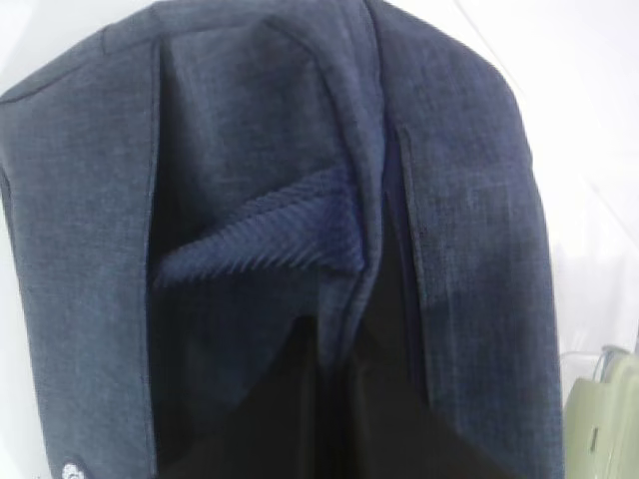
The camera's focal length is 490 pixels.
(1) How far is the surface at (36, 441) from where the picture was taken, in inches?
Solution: 8.7 inches
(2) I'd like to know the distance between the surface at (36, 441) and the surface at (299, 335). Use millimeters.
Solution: 184 millimeters
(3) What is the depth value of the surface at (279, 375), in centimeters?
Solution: 8.9 centimeters
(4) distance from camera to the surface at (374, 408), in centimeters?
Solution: 7.8 centimeters
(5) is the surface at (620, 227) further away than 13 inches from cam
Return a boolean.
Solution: true
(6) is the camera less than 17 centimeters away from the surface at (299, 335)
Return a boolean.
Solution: true
